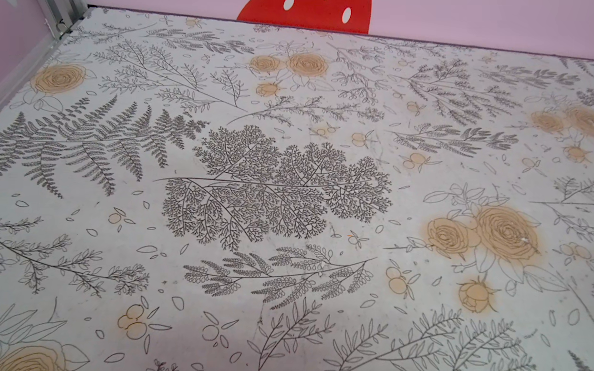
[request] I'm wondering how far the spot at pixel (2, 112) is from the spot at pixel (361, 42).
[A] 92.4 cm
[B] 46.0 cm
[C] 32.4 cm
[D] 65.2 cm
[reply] [C] 32.4 cm
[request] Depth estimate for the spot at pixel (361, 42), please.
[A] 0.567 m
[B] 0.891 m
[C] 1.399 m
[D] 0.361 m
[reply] [D] 0.361 m
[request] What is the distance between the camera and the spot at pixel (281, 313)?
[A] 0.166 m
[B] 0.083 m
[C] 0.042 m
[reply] [A] 0.166 m
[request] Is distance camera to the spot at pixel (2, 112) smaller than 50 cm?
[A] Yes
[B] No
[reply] [A] Yes
